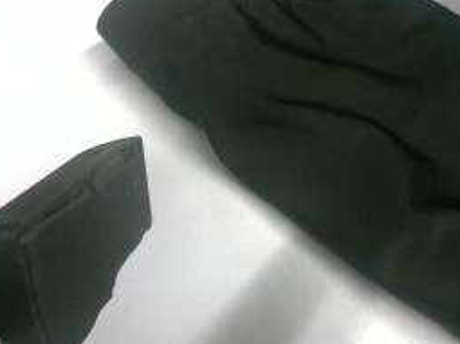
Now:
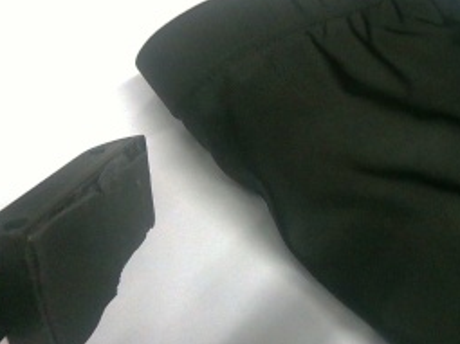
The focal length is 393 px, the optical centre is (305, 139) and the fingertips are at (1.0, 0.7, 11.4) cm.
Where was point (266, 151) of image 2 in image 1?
[200, 89]
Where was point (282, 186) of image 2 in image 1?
[215, 117]
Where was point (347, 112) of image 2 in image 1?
[266, 60]
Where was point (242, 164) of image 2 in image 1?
[184, 102]
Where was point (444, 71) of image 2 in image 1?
[353, 29]
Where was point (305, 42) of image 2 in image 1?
[230, 7]
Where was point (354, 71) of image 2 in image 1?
[272, 29]
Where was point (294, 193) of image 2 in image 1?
[223, 120]
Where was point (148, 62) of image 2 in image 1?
[107, 25]
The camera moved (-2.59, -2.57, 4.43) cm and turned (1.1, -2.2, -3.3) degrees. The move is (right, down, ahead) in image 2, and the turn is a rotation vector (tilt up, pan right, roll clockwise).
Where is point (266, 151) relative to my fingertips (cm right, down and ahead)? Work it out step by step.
Match in image 1: (200, 89)
Lens distortion: small
Corrected for the turn = (200, 89) rotated by (-1.1, 2.2, 3.3) degrees = (219, 92)
Parallax in y = 92 - 151 = -59 px
Pixels from centre = 92 - 139 = -47 px
Depth = (focal length * move down - pixels from centre * move ahead) / parallax = (393 * (-2.57) - (-47) * 4.43) / (-59) = (-1010.01 - (-208.21)) / (-59) = -801.8 / (-59) = 13.6 cm
Right of the camera = (x - centre x) * depth / focal length = (266 - 305) * 13.6 / 393 = -1.3 cm
Down from the camera = (y - centre y) * depth / focal length = (151 - 139) * 13.6 / 393 = 0.4 cm
From the fingertips = (right, down, depth) - fingertips = (-1.3, 0.4, 13.6) - (1.0, 0.7, 11.4) = (-2.3, -0.3, 2.2) cm
Is that point where the fingertips would close? no
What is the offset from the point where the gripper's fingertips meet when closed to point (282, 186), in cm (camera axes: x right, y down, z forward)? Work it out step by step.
Match in image 1: (215, 117)
Lens distortion: small
Corrected for the turn = (215, 117) rotated by (-1.1, 2.2, 3.3) degrees = (232, 120)
Parallax in y = 120 - 186 = -66 px
Pixels from centre = 120 - 139 = -19 px
Depth = (focal length * move down - pixels from centre * move ahead) / parallax = (393 * (-2.57) - (-19) * 4.43) / (-66) = (-1010.01 - (-84.17)) / (-66) = -925.84 / (-66) = 14.0 cm
Right of the camera = (x - centre x) * depth / focal length = (282 - 305) * 14.0 / 393 = -0.8 cm
Down from the camera = (y - centre y) * depth / focal length = (186 - 139) * 14.0 / 393 = 1.7 cm
From the fingertips = (right, down, depth) - fingertips = (-0.8, 1.7, 14.0) - (1.0, 0.7, 11.4) = (-1.8, 1.0, 2.6) cm
Is that point where the fingertips would close? no
